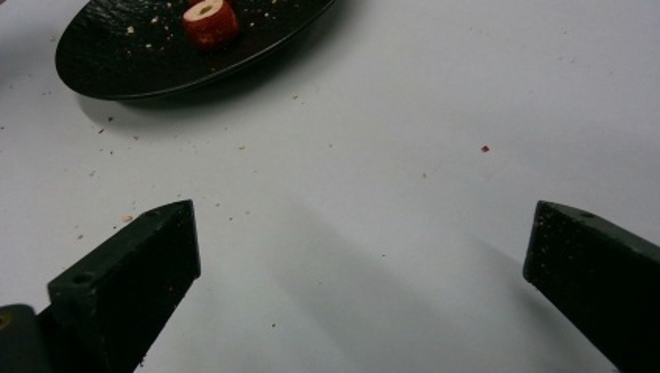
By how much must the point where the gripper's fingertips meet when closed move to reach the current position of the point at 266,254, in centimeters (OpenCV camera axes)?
(-3.3, 1.9, 1.7)

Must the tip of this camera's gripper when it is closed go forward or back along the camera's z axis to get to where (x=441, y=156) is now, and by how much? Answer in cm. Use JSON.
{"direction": "forward", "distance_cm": 2.4}

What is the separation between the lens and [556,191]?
117mm

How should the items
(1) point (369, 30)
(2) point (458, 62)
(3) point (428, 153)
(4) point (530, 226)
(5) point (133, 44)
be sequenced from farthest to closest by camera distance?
(5) point (133, 44)
(1) point (369, 30)
(2) point (458, 62)
(3) point (428, 153)
(4) point (530, 226)

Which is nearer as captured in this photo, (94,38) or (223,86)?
(223,86)

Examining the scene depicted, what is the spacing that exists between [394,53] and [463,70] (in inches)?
1.49

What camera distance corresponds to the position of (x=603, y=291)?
66 millimetres

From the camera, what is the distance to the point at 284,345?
0.356 ft

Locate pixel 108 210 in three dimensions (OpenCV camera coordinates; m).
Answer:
(-0.106, 0.012, 0.161)

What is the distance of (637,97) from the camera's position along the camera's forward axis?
0.429 feet

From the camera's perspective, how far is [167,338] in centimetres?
11.8

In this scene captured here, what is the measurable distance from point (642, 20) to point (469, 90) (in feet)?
0.275

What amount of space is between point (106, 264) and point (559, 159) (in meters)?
0.142

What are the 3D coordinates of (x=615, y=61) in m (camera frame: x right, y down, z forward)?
(0.122, -0.053, 0.143)

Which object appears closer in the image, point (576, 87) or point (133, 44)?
point (576, 87)

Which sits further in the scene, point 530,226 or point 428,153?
point 428,153

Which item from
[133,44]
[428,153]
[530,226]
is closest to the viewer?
[530,226]

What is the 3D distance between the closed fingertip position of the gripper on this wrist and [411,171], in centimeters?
3.6

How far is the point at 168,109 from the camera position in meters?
0.196

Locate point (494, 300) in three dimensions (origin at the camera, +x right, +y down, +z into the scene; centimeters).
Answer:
(5.0, 3.5, 10.2)

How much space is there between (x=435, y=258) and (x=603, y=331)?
0.050m

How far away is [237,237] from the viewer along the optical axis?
0.136m

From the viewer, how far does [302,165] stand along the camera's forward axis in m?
0.150

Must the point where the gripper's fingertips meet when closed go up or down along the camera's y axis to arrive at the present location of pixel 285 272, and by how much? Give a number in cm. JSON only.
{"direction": "down", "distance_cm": 2.5}

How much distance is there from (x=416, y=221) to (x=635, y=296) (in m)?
0.067

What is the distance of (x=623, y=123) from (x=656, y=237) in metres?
0.047

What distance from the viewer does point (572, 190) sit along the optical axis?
116 millimetres
